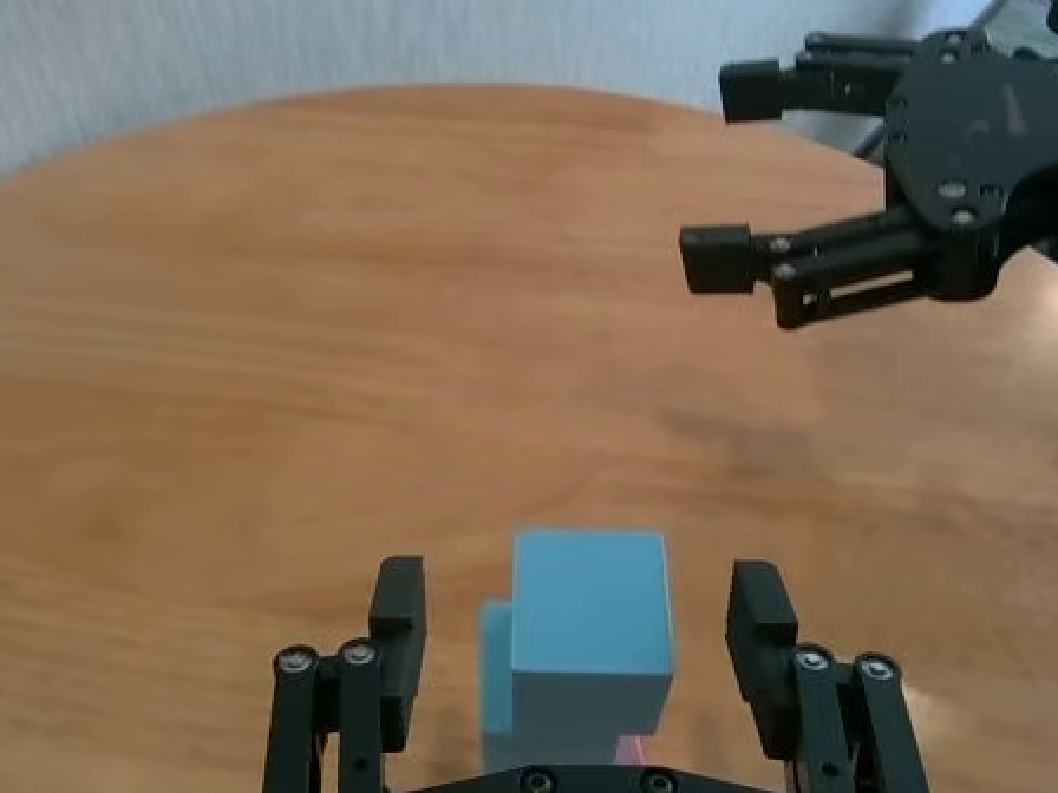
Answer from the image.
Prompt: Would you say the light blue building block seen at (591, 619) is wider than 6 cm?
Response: no

